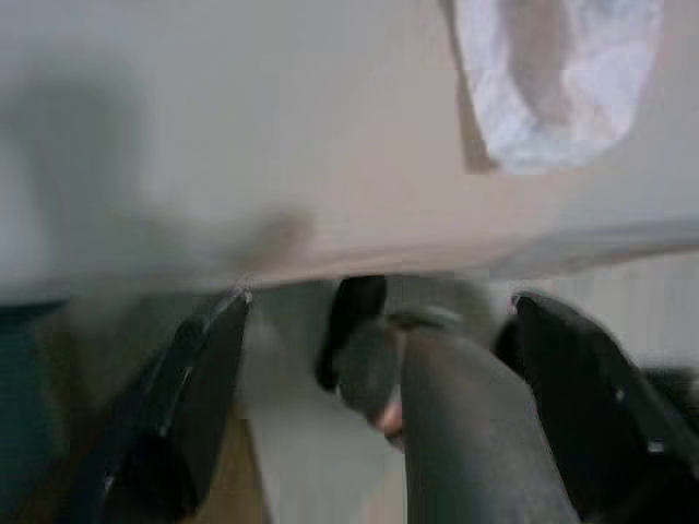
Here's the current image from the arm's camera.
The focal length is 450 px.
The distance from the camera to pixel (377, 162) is 248 millimetres.
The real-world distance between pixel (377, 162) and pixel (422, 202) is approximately 34 millimetres.
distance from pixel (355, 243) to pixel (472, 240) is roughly 71 millimetres
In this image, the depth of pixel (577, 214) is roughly 260 millimetres.
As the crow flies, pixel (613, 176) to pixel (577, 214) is 28 millimetres.
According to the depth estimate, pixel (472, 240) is 269 millimetres from the camera.
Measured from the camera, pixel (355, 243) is 263 millimetres away.
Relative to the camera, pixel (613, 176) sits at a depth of 248 millimetres.
